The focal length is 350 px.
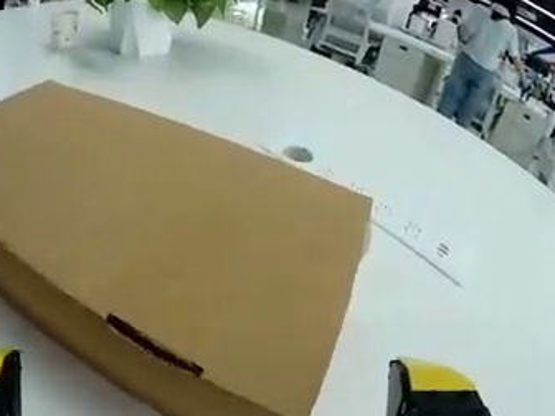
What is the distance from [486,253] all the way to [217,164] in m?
0.359

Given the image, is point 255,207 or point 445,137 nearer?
point 255,207

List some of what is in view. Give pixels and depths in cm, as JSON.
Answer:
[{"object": "small cup", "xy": [66, 27], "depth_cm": 59.8}, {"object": "round grommet", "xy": [298, 154], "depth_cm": 44.1}, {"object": "round white table", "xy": [486, 301], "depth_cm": 31.4}, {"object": "flat brown cardboard shoe box", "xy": [147, 243], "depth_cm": 14.7}]

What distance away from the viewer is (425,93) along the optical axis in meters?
2.943

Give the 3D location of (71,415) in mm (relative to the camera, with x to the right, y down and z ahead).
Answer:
(-108, 120, 145)

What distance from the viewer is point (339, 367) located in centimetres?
22.3

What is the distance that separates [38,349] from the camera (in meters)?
0.167

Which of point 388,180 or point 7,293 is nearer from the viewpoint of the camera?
point 7,293

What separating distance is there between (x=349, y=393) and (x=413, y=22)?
575.2cm

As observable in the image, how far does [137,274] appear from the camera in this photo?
131 millimetres

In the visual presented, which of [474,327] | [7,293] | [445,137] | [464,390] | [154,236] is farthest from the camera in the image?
[445,137]

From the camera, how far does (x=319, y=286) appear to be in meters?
0.154

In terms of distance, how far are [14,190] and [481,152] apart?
0.825 metres

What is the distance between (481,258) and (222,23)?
112.0cm

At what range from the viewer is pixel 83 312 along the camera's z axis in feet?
0.387

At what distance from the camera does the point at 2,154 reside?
164mm

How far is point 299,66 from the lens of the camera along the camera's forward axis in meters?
0.806

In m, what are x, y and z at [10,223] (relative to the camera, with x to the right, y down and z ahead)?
(-0.124, 0.009, 0.129)
